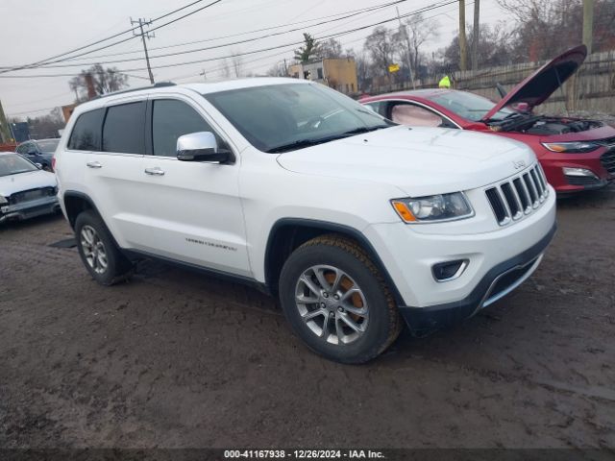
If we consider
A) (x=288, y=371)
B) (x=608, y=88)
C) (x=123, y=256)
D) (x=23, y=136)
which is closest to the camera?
(x=288, y=371)

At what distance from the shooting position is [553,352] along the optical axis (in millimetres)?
3172

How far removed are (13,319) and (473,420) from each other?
14.6ft

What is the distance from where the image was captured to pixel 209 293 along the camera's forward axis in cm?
486

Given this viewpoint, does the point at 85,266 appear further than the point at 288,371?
Yes

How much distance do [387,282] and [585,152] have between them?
4.44 meters

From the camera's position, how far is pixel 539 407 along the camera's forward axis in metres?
2.68

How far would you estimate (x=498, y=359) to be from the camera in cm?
317

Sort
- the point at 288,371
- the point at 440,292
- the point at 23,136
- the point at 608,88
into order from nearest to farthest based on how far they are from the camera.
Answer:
1. the point at 440,292
2. the point at 288,371
3. the point at 608,88
4. the point at 23,136

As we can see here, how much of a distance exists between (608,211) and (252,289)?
4.40 meters

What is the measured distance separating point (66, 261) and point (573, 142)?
268 inches

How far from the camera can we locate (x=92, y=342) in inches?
163

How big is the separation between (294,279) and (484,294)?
120cm

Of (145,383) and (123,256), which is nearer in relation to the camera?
(145,383)

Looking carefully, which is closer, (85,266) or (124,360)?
(124,360)

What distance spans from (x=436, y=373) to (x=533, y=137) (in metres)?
4.24

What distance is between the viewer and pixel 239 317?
167 inches

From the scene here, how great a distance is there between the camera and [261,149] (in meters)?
3.44

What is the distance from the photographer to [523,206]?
3.13m

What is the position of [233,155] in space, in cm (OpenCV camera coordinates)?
(-52, -54, 349)

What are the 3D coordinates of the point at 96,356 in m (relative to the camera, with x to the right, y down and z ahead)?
(-1.66, 1.00, 3.88)

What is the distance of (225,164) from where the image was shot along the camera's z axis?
11.6 feet

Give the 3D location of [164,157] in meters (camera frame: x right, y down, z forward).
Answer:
(-1.17, -0.59, 4.02)
